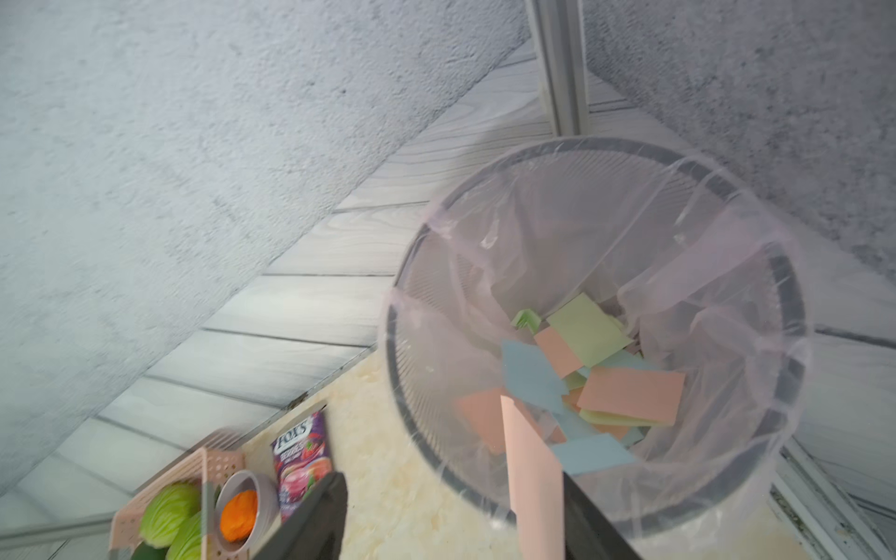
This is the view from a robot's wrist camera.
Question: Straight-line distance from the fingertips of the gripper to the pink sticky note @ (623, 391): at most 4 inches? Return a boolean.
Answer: False

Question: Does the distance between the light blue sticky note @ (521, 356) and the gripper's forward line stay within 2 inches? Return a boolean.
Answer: False

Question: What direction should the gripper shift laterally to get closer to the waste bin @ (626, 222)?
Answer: Right

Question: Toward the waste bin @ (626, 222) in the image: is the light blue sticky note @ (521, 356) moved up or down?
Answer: Up

